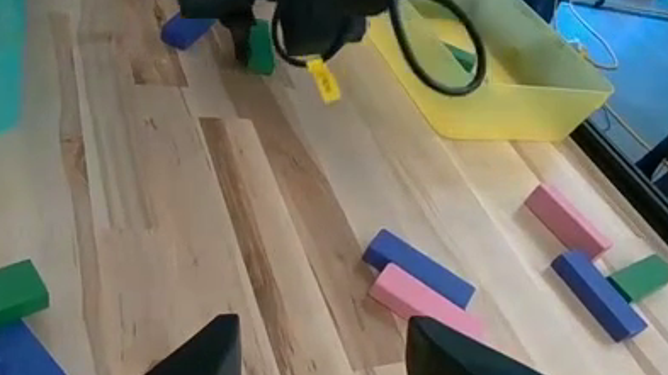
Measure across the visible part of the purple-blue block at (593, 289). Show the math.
True size ≈ 7.4 cm
Edge pixels: (563, 254), (633, 335)
Size in pixels = √((633 - 563)² + (335 - 254)²) = 107 px
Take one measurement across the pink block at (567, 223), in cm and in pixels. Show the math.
True size ≈ 7.1 cm
Edge pixels: (534, 192), (598, 253)
Size in pixels = √((598 - 534)² + (253 - 192)²) = 88 px
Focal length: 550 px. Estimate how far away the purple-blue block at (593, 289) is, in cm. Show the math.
Depth = focal length · true size / size in pixels = 550 · 7.4 / 107 = 38.0 cm
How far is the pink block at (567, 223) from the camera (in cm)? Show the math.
Depth = focal length · true size / size in pixels = 550 · 7.1 / 88 = 44.4 cm
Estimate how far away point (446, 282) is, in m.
0.369
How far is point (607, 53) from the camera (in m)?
3.557
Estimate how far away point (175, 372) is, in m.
0.078
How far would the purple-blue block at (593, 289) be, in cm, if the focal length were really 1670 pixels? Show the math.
Depth = focal length · true size / size in pixels = 1670 · 7.4 / 107 = 115.5 cm
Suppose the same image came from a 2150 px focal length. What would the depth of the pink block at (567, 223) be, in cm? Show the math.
Depth = focal length · true size / size in pixels = 2150 · 7.1 / 88 = 173.5 cm
